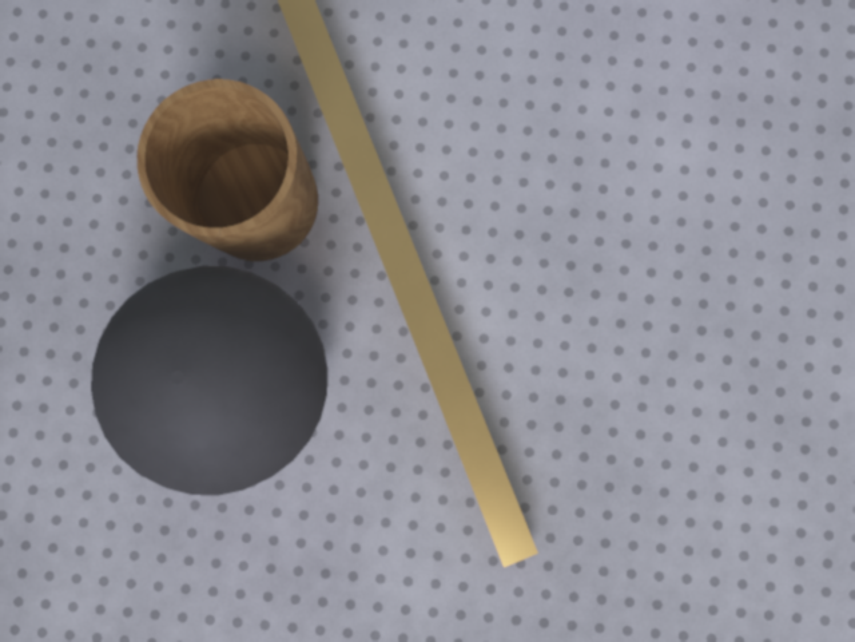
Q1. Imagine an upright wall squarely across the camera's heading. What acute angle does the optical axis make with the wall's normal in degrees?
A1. 85

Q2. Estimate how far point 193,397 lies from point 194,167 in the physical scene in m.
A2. 0.091

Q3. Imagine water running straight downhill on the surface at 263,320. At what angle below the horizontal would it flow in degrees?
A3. 50

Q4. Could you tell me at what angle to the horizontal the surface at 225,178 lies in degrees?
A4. 0

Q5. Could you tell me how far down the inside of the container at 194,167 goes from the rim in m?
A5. 0.048

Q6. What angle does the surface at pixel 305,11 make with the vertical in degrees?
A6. 90

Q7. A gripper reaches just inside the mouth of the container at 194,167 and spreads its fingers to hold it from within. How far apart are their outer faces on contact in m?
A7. 0.040

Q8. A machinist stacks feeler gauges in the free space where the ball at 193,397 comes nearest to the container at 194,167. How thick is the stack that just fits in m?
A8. 0.006

